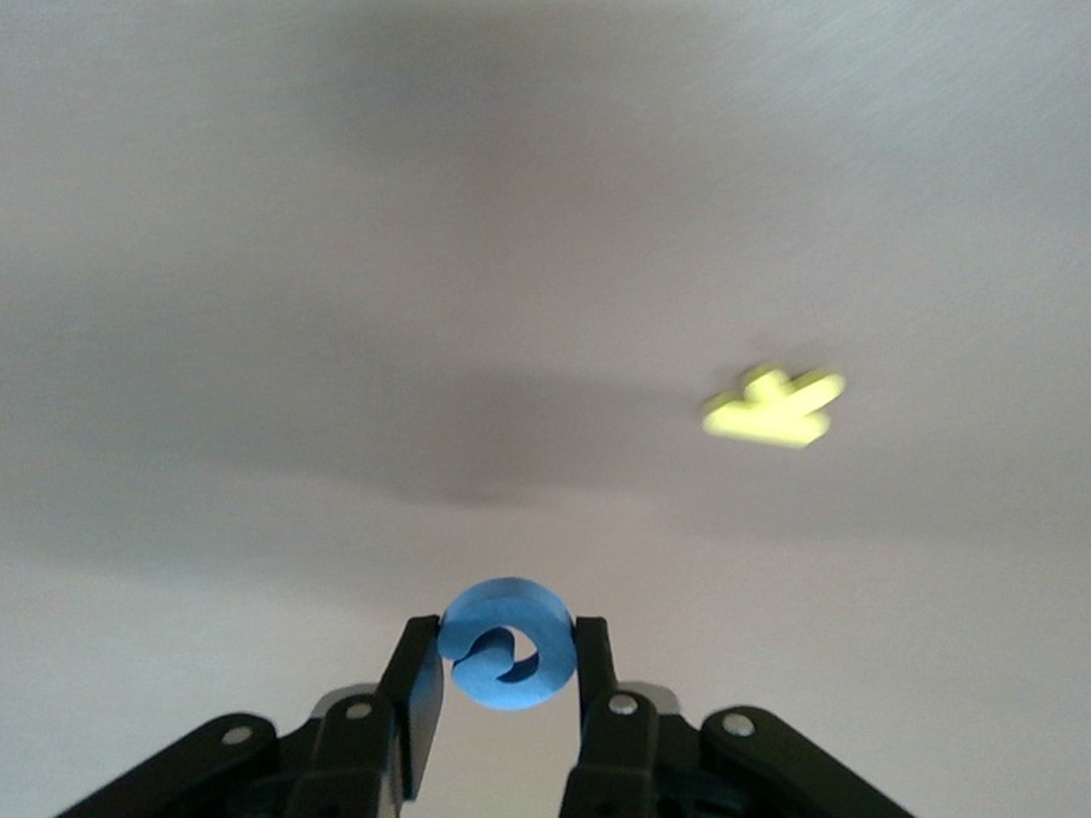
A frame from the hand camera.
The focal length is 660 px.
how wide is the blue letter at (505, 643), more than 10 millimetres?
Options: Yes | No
Yes
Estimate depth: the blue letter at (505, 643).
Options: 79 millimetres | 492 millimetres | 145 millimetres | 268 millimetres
145 millimetres
